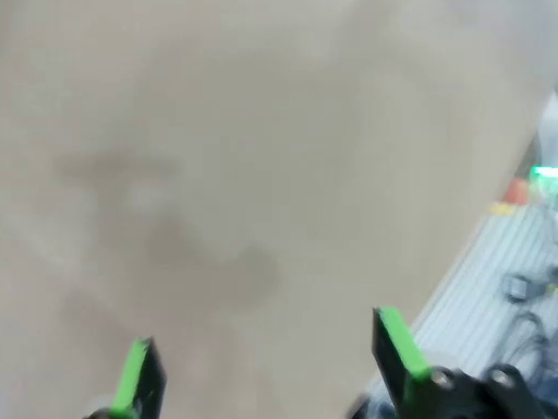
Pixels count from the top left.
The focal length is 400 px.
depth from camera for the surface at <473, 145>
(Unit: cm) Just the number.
38.5

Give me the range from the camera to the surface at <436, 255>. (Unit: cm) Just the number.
37.0

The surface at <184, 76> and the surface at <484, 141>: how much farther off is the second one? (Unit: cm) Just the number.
12.0

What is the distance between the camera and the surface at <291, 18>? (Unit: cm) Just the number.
30.2

